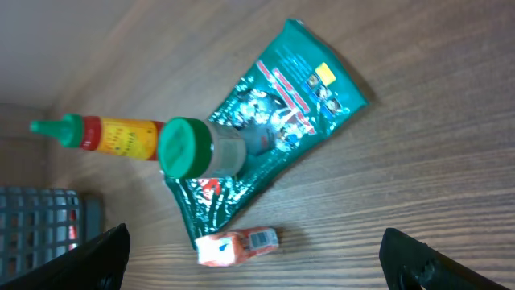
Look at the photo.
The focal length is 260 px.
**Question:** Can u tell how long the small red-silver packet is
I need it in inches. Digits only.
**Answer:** 3.3

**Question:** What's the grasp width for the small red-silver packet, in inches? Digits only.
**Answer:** 1.1

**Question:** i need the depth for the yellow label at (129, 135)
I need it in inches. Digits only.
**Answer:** 13.5

